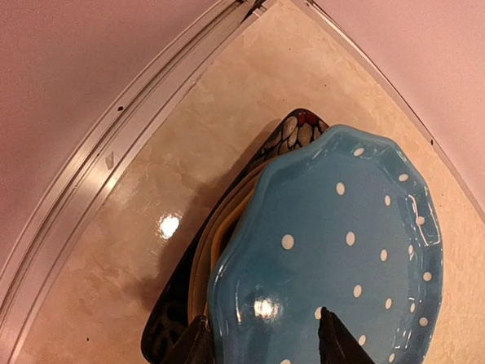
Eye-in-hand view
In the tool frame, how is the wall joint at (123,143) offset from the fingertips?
left by 10.5 cm, then up by 2.7 cm, then forward by 13.0 cm
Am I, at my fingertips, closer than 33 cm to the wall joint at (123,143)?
yes
